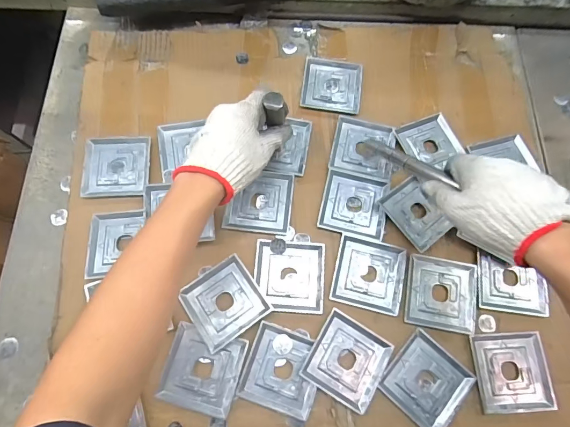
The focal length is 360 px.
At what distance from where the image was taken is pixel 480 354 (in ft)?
1.451

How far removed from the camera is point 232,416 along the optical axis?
42.1 centimetres

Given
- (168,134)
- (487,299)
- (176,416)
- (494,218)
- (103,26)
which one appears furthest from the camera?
(103,26)

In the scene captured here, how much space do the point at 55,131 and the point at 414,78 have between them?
21.94 inches

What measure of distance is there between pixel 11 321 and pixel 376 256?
1.557ft

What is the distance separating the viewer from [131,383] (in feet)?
0.874

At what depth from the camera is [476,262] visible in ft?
1.558

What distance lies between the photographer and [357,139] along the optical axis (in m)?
0.528

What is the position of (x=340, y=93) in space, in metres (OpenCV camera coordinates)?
(0.086, -0.187, 0.553)

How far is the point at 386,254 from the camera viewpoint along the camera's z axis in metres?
0.477

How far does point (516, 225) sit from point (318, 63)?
393 mm

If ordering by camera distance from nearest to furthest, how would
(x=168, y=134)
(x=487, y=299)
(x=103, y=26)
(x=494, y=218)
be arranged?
(x=494, y=218)
(x=487, y=299)
(x=168, y=134)
(x=103, y=26)

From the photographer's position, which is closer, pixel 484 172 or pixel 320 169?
pixel 484 172

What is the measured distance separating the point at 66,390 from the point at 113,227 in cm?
27.3

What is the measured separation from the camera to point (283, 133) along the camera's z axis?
0.448 m

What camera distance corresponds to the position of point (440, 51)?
59.0cm

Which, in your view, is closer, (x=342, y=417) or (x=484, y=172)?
(x=484, y=172)

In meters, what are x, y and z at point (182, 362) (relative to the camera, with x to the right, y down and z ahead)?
(-0.125, 0.182, 0.434)

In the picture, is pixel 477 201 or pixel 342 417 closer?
pixel 477 201

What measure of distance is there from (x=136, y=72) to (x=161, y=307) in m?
0.415

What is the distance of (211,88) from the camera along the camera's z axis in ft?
1.813

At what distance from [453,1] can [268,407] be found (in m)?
0.665

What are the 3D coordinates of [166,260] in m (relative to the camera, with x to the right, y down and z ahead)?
(-0.102, 0.041, 0.307)
